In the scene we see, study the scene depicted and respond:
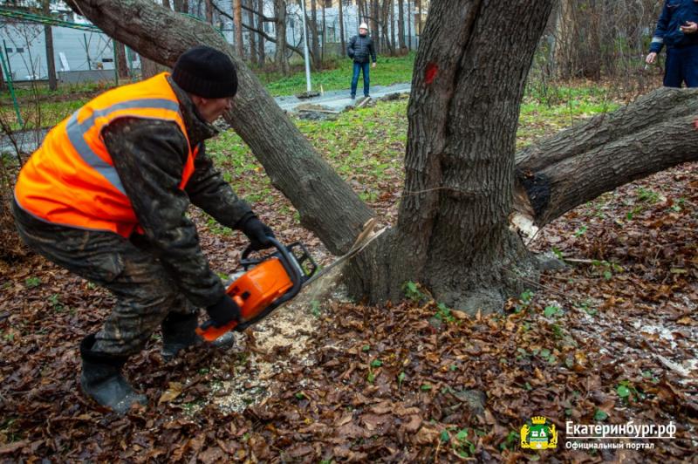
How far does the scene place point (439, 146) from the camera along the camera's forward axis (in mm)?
3184

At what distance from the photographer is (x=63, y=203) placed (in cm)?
247

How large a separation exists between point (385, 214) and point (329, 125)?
516cm

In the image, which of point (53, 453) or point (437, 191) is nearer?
point (53, 453)

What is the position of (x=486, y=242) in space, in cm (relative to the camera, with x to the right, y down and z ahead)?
(94, 7, 348)

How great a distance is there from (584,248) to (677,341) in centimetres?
132

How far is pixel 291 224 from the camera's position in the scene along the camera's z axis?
576cm

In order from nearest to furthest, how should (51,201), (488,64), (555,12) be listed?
(51,201), (488,64), (555,12)

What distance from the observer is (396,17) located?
48.8 meters

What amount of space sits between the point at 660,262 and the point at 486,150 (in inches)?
72.2

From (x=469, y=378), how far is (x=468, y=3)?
6.86 ft

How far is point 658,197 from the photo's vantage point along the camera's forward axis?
16.6 ft

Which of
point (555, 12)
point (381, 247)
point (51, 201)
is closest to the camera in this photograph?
point (51, 201)

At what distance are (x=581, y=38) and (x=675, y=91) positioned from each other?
27.5 ft

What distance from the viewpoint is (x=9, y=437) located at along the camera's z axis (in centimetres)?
273

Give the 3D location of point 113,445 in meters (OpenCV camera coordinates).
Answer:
(-1.22, 1.11, 2.63)

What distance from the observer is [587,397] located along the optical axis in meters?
2.62

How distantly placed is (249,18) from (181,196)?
35.2 m

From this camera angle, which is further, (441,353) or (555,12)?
(555,12)

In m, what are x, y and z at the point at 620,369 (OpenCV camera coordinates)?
(1.50, 0.76, 2.79)

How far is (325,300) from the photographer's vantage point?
3822 mm

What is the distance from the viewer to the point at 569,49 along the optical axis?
11.7m
